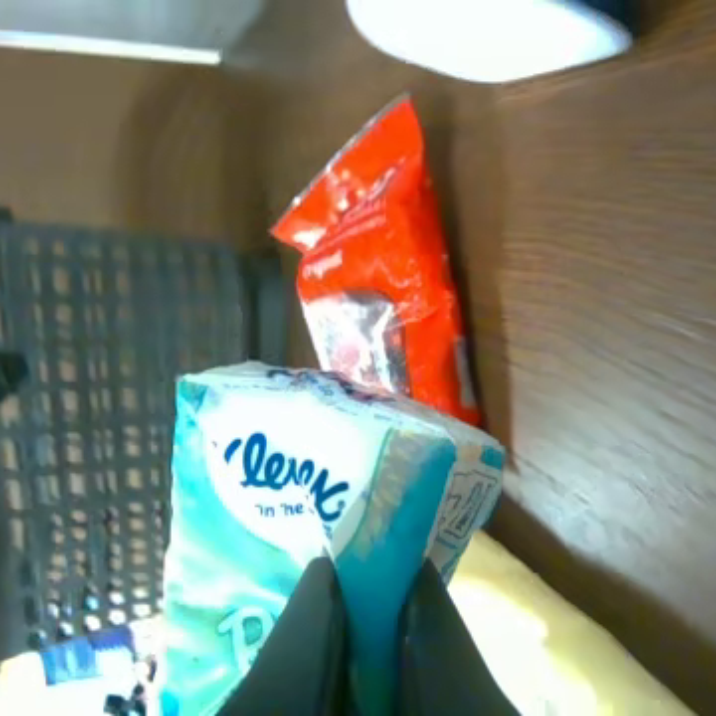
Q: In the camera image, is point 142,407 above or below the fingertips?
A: above
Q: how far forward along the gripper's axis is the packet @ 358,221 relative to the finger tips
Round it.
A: 21 cm
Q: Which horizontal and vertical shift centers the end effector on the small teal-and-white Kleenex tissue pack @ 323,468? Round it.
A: left by 1 cm / up by 2 cm
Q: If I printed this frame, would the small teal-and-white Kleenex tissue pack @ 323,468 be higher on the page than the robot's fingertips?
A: yes
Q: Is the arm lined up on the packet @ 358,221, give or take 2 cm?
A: yes
